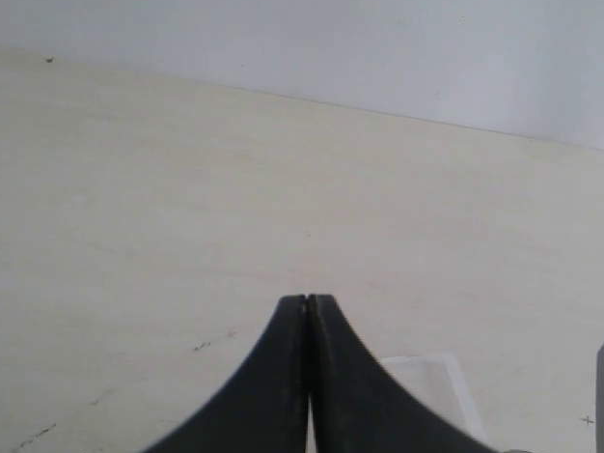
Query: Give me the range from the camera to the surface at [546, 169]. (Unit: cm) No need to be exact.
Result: 62cm
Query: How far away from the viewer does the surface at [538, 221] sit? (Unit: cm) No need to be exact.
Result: 55cm
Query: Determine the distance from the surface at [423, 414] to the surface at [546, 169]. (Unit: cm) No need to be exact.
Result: 64cm
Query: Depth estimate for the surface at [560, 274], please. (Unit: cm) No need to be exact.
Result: 51cm
